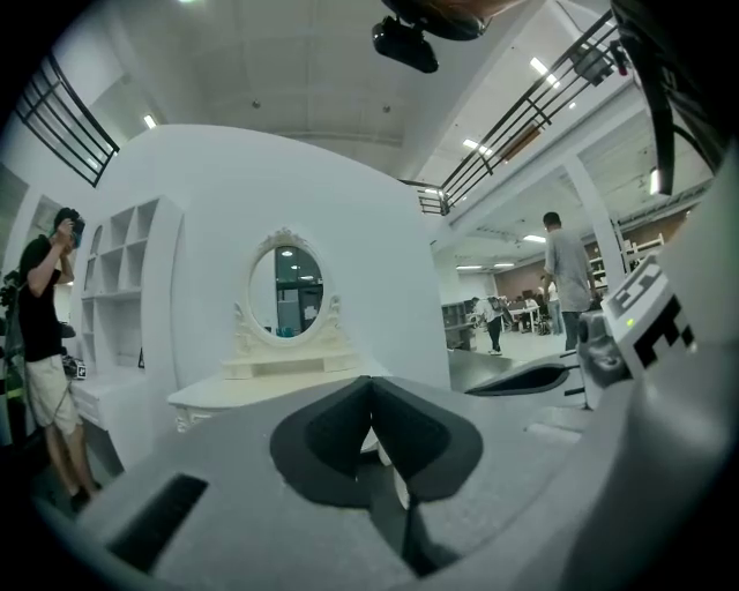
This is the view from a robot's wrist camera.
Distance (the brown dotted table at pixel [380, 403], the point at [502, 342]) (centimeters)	not in the image
